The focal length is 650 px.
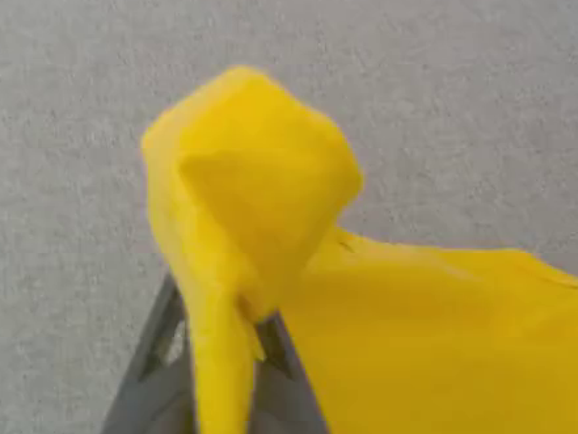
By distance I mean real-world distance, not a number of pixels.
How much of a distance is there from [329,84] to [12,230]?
147 mm

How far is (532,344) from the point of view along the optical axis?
0.207m

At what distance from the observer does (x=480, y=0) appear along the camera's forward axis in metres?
0.342

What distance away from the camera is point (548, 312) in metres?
0.213

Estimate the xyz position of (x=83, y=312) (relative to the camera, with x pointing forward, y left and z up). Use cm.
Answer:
(21.8, 7.1, -3.3)

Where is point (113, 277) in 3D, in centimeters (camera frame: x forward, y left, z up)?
(22.5, 6.2, -2.1)

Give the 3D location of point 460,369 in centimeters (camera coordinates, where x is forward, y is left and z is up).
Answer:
(19.8, -5.0, -4.5)

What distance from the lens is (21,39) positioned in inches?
11.50

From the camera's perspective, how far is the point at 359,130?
27.5cm

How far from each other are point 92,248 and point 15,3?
0.520ft

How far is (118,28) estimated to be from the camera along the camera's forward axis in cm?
30.3

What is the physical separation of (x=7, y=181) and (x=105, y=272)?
58 millimetres

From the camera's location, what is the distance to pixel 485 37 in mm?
323

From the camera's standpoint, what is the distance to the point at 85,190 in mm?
244

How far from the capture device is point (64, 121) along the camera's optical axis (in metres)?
0.263

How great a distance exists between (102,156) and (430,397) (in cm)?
15.1
